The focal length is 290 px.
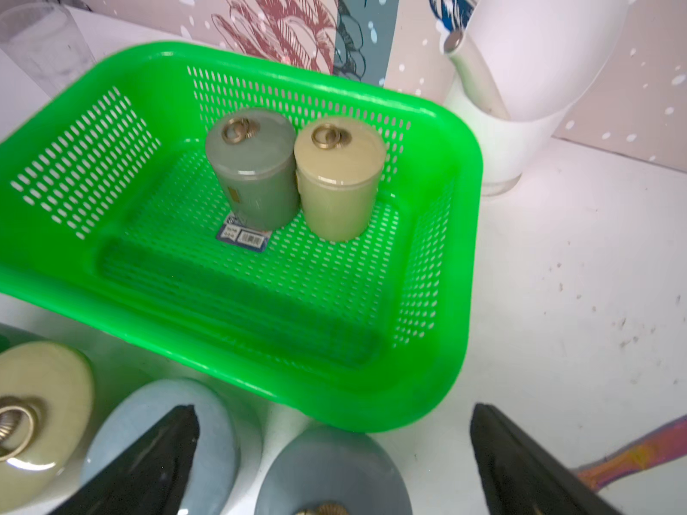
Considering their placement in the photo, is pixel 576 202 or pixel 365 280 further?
pixel 576 202

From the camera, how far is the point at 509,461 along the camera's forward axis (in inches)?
3.06

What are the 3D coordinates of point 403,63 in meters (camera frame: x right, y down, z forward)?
(0.089, -0.272, 0.437)

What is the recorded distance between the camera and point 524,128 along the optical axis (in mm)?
267

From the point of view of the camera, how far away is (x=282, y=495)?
0.469 ft

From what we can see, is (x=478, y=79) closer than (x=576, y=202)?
Yes

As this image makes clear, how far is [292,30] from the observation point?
1.452 feet

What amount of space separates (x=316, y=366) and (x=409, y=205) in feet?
0.626

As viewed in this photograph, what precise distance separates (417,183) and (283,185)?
0.472 ft

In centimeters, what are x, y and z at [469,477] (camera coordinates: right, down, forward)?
(9.7, 15.9, 23.0)

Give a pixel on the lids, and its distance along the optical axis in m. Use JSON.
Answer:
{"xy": [359, 149], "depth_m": 0.245}

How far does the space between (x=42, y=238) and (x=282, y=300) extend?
0.705 ft

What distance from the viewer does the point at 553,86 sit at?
10.93 inches

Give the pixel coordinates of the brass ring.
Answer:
(237, 129)

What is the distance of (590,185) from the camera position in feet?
1.265

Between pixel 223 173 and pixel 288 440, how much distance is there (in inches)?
8.36

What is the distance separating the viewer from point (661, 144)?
0.431 meters

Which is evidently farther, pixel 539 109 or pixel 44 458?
pixel 539 109

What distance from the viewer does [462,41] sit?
8.60 inches
